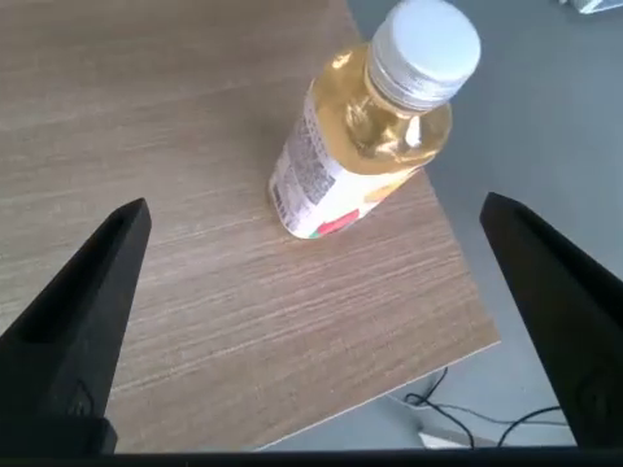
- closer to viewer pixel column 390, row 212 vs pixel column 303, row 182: pixel column 303, row 182
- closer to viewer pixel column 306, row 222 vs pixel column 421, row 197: pixel column 306, row 222
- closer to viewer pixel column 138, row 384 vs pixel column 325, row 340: pixel column 138, row 384
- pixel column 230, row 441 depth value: 0.263 meters
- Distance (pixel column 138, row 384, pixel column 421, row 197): 0.263 meters
